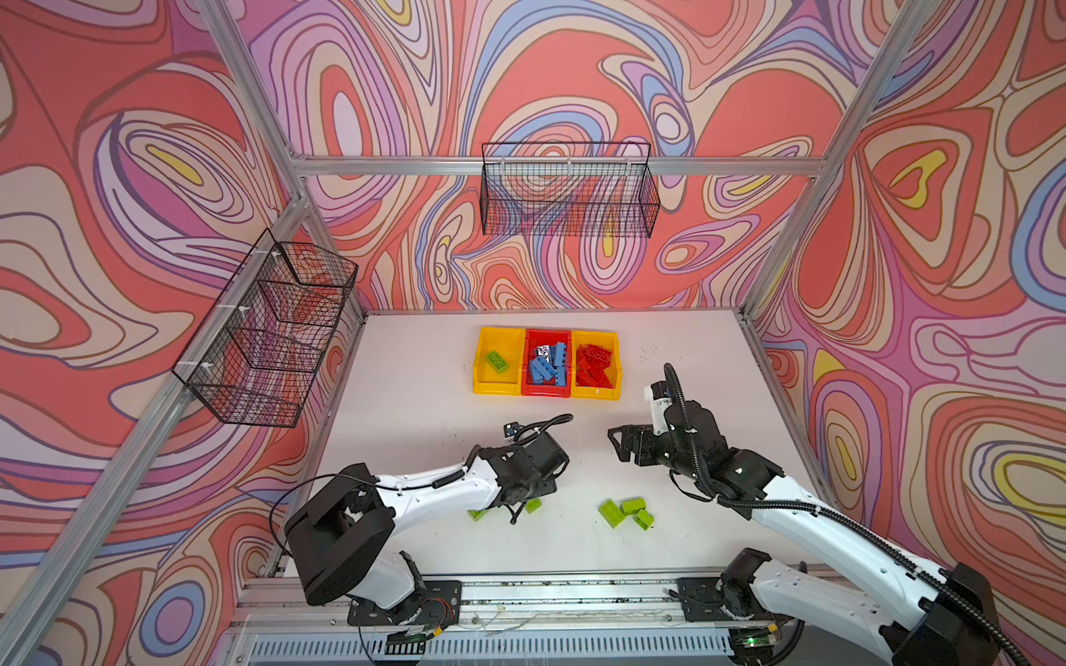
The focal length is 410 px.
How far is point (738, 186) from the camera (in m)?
1.001
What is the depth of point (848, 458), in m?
0.882
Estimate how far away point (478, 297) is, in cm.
124.7
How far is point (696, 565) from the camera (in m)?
0.795
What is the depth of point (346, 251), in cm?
111.9
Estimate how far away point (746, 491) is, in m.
0.538
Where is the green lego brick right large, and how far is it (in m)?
(609, 510), 0.846 m
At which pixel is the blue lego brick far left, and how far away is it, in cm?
(541, 369), 103.8 cm
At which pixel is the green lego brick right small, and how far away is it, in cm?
(628, 506), 84.2 cm
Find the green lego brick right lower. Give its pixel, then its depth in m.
(643, 518), 0.825 m
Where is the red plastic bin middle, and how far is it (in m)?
(533, 338), 1.069 m
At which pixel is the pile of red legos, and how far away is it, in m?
(593, 361), 1.087 m
